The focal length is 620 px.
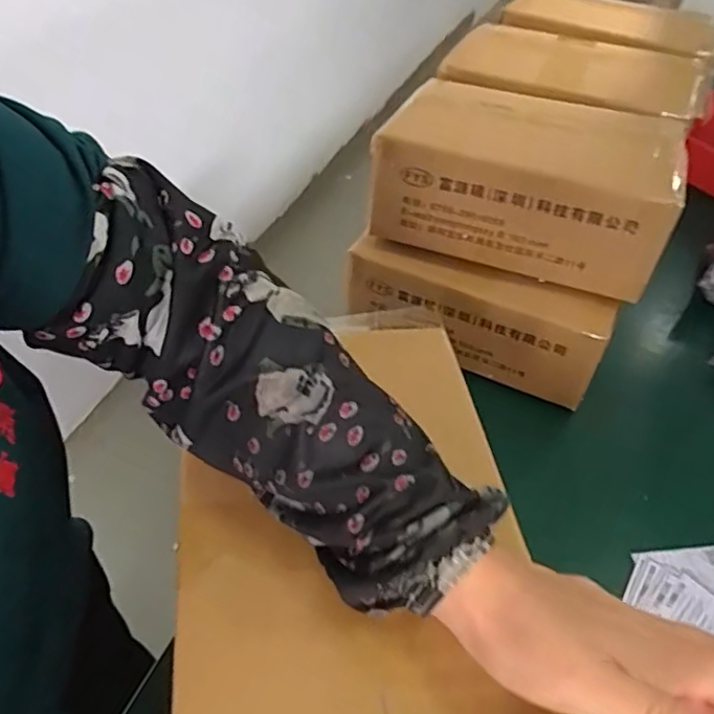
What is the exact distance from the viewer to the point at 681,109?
61.5 centimetres

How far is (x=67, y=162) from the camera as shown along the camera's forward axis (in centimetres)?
24.5

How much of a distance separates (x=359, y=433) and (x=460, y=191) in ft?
1.18

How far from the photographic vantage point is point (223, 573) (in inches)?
11.60

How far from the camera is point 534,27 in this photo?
81.1 centimetres

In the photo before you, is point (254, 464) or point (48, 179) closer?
point (48, 179)

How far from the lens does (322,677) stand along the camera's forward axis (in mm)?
267

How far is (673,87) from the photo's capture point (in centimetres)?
64.1

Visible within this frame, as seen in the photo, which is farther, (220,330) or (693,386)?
(693,386)

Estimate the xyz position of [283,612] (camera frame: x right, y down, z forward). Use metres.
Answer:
(-0.034, 0.117, 0.284)

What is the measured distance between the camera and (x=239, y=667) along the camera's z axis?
269mm

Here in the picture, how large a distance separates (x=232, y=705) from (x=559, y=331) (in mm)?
428

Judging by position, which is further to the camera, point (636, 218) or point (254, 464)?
point (636, 218)

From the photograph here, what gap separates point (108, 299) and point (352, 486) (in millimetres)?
125

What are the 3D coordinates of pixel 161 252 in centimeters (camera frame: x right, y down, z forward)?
(-8.3, -4.4, 26.2)

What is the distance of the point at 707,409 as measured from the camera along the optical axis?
690 millimetres

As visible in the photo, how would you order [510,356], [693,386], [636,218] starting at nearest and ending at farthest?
1. [636,218]
2. [510,356]
3. [693,386]

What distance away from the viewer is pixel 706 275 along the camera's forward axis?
2.438 feet

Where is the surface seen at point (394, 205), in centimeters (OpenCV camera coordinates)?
(3.5, -14.4, 58.9)

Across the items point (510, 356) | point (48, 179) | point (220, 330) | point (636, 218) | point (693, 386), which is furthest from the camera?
point (693, 386)

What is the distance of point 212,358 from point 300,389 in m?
0.04

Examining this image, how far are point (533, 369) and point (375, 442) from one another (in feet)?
1.27

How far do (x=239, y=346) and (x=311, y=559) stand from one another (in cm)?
11.3
